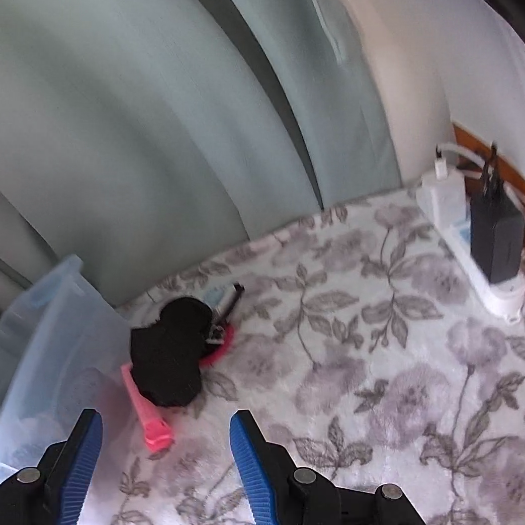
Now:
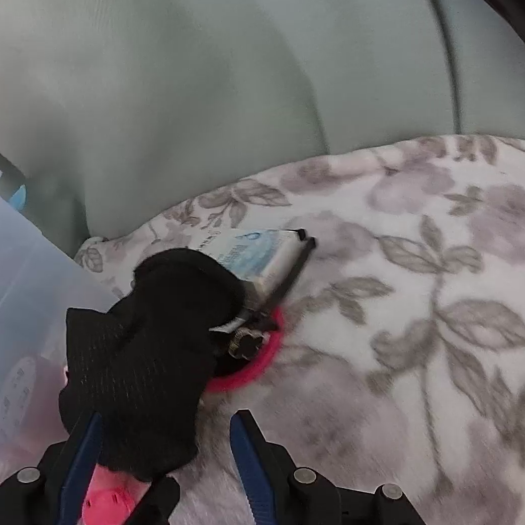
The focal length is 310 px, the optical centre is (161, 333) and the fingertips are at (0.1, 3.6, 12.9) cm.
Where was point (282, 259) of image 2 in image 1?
[228, 298]
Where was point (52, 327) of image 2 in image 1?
[105, 352]
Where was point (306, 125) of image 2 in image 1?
[236, 225]
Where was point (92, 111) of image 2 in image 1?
[121, 223]
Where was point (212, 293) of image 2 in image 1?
[199, 317]
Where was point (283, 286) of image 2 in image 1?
[229, 309]
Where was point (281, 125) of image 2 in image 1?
[223, 226]
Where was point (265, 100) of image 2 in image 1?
[214, 215]
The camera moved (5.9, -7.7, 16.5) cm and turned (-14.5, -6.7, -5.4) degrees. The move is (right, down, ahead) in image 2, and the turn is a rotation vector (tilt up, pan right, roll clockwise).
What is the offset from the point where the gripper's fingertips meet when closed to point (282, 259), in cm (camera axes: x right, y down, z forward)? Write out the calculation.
In image 1: (228, 298)
Lens distortion: too large to triangulate
Estimated depth ≈ 14.9 cm
Right of the camera ≈ 6.3 cm
Down from the camera ≈ -3.8 cm
Offset = (right, down, depth) − fingertips = (6.3, -3.8, 14.9) − (0.1, 3.6, 12.9) = (6.2, -7.4, 2.0) cm
Would the fingertips close on that exact spot? no
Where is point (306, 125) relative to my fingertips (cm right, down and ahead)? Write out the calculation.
In image 1: (236, 225)
Lens distortion: too large to triangulate
Estimated depth ≈ 16.1 cm
Right of the camera ≈ 10.0 cm
Down from the camera ≈ -14.3 cm
Offset = (right, down, depth) − fingertips = (10.0, -14.3, 16.1) − (0.1, 3.6, 12.9) = (9.9, -17.9, 3.2) cm
Would the fingertips close on that exact spot? no
